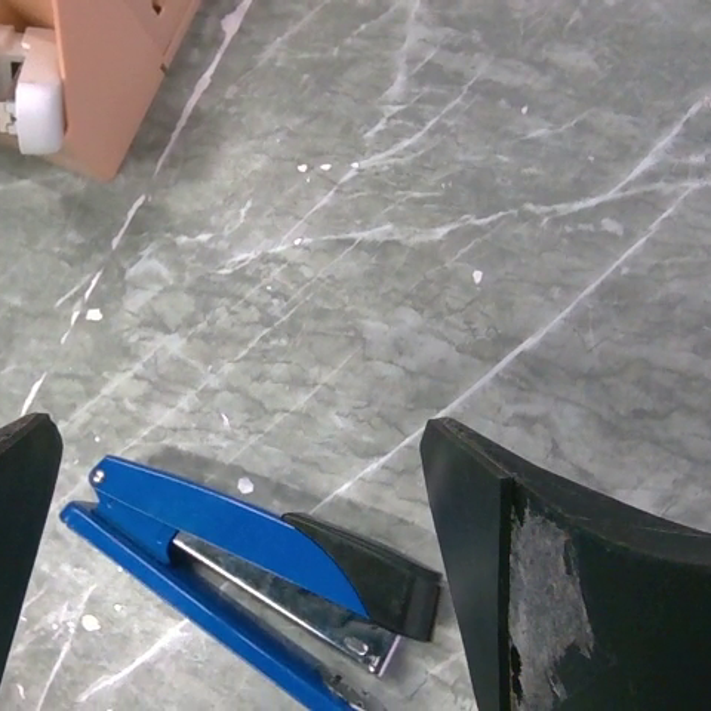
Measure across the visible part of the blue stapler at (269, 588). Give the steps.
True size: about 13.1 cm
Opposite edges: (96, 502), (394, 651)
Size in pixels = sqrt((394 - 96)^2 + (651 - 502)^2) = 333 px
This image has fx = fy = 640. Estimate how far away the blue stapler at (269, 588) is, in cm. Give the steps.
Depth = focal length * true size / size in pixels = 640 * 13.1 / 333 = 25.2 cm
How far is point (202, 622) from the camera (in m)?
0.243
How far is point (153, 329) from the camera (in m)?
0.302
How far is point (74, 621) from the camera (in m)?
0.288
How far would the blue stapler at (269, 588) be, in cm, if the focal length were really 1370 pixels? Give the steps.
Depth = focal length * true size / size in pixels = 1370 * 13.1 / 333 = 53.9 cm
